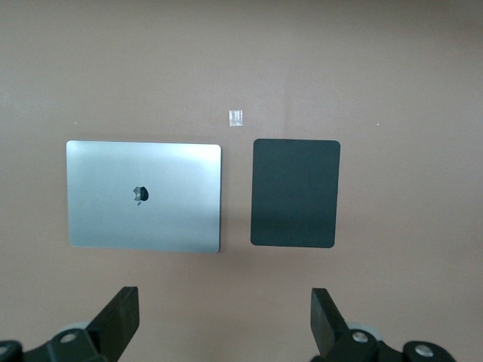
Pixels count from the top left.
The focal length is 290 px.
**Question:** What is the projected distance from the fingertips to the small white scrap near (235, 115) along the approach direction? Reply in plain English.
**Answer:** The fingertips would draw level with the small white scrap near (235, 115) after a forward move of 40.0 centimetres.

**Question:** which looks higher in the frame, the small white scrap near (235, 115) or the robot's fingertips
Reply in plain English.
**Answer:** The small white scrap near (235, 115) is higher in the frame.

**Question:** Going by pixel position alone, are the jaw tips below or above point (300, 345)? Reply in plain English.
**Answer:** The jaw tips appear above point (300, 345) in the picture.

